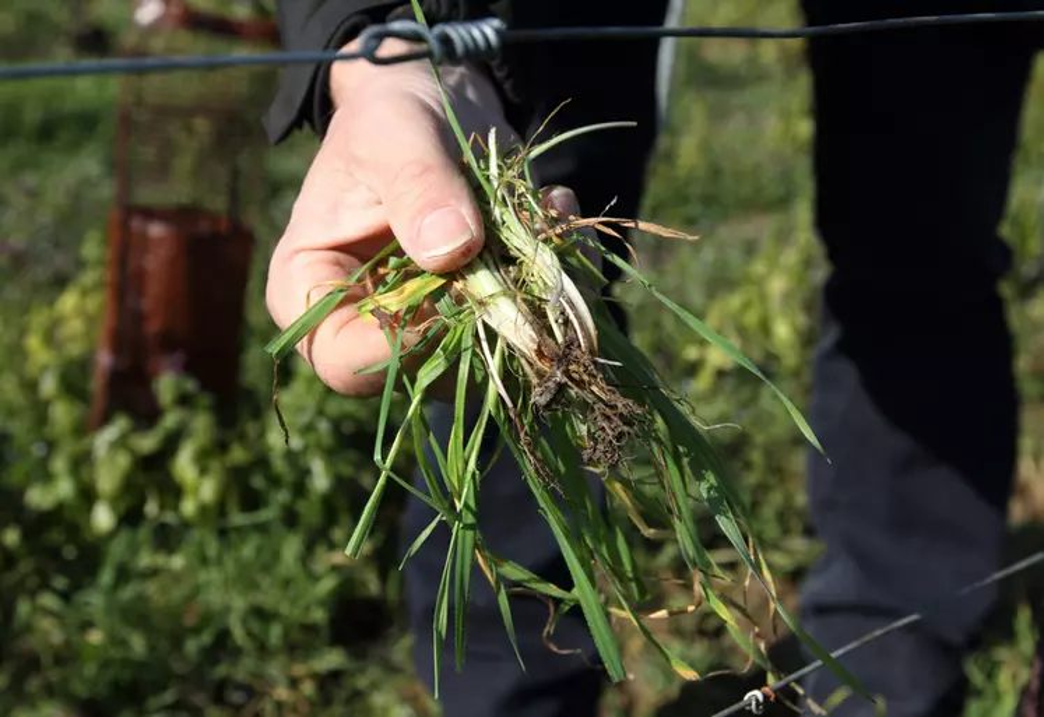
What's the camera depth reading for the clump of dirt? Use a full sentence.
The distance between the lens and the clump of dirt is 77 cm.

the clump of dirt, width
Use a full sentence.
The span of the clump of dirt from edge to edge is 3 cm.

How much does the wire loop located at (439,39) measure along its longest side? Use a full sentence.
The real-world length of the wire loop located at (439,39) comes to approximately 5 cm.

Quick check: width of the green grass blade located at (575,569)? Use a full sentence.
Width-wise, the green grass blade located at (575,569) comes in at 1 cm.

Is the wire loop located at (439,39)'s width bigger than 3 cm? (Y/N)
N

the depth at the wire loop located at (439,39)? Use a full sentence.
From the viewpoint of this photo, the wire loop located at (439,39) is 72 cm away.

